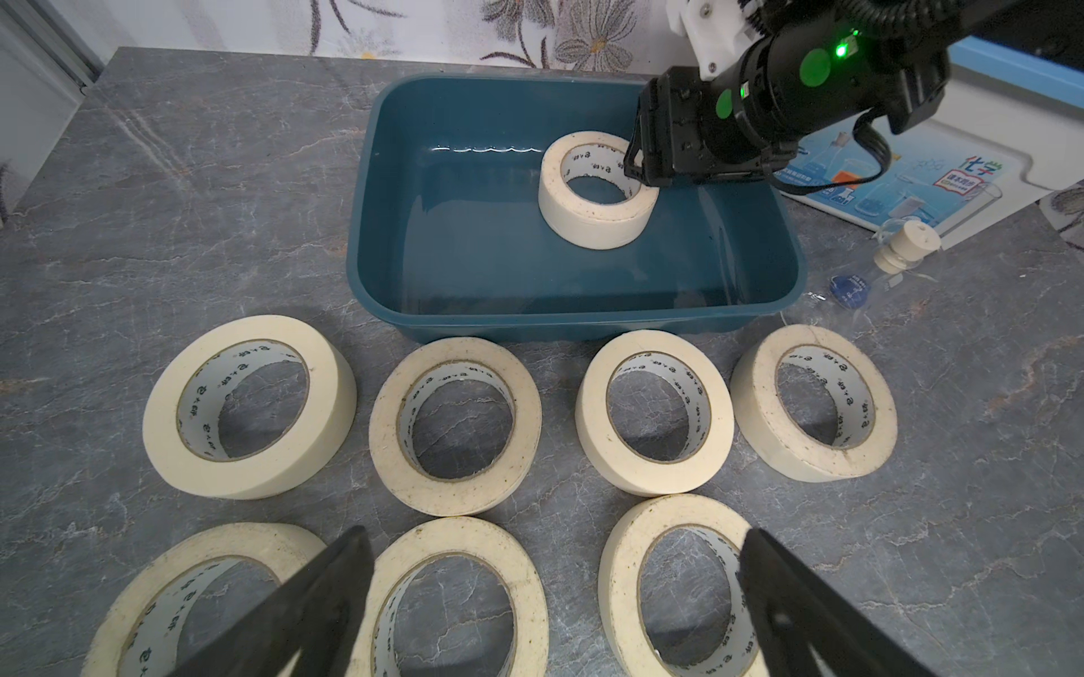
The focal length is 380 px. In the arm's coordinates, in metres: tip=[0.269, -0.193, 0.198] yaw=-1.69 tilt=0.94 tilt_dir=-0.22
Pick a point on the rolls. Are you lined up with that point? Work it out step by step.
Rolls: at (388, 427)
Going straight down, the gripper lands at: (518, 540)
Error right in the picture ≈ -0.089 m
Error up in the picture ≈ 0.063 m
Picture right, in the arm's axes = (cos(yaw), sin(yaw)) = (cos(-1.69), sin(-1.69)) = (-0.119, -0.993)
Picture up, in the arm's axes = (-sin(yaw), cos(yaw)) = (0.993, -0.119)
Move = error right * picture right + error up * picture up = -0.089 * (-0.119, -0.993) + 0.063 * (0.993, -0.119) = (0.073, 0.081) m
Target = tip + move = (0.269, -0.193) + (0.073, 0.081) = (0.342, -0.112) m
Length of the move = sqrt(0.073^2 + 0.081^2) = 0.109 m
Lined up (within 0.02 m)? 0.109 >= 0.02, so no
